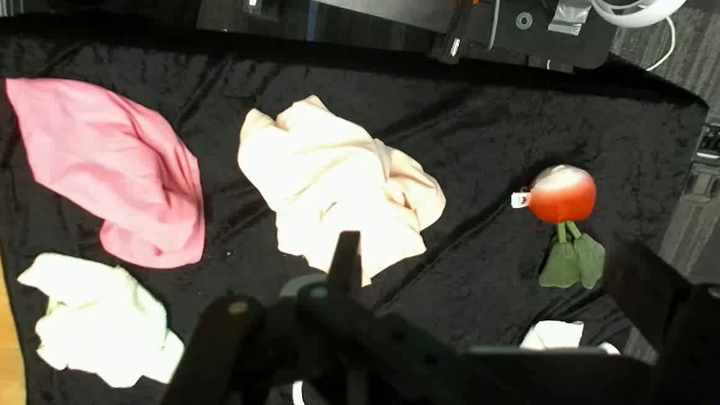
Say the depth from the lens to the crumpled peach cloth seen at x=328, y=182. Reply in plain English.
The range from the camera to the crumpled peach cloth seen at x=328, y=182 is 0.537 metres.
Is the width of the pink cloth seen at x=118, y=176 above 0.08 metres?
Yep
